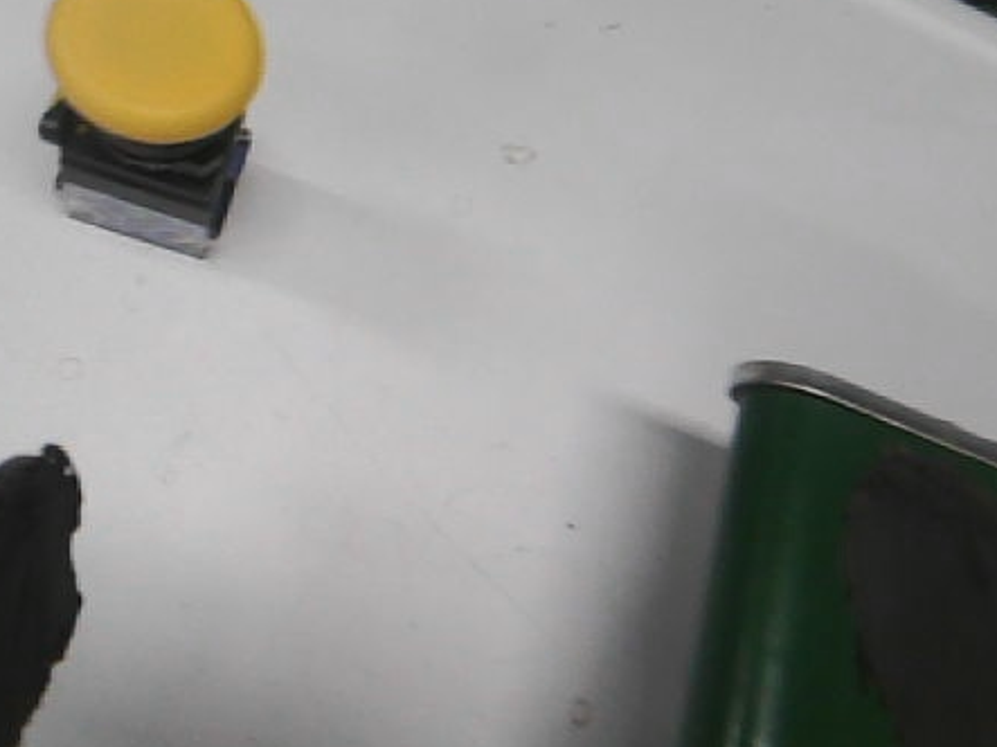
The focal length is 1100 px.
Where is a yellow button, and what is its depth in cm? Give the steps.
Pixel: (154, 43)
Edges: (48, 47), (262, 47)
Size in the image = 262 − 48 = 214 px
Physical size ≈ 3.7 cm
Depth = focal length × physical size ÷ size in the image = 1100 × 3.7 ÷ 214 = 19.0 cm
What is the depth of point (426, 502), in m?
0.262
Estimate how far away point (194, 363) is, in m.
0.257
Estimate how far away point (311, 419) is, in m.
0.261
